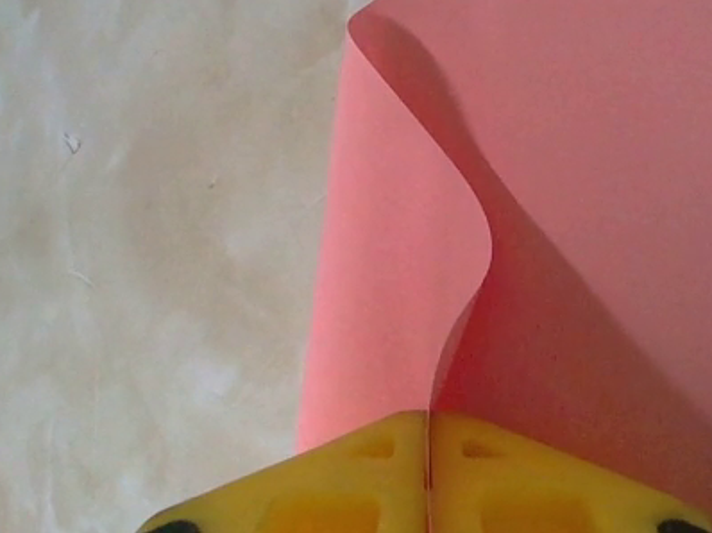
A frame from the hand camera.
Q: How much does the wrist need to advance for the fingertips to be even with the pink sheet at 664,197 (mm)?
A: 10 mm.
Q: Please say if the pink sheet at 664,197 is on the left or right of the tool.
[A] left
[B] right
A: B
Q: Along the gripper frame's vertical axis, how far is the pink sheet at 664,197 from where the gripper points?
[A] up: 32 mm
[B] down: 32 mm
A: A
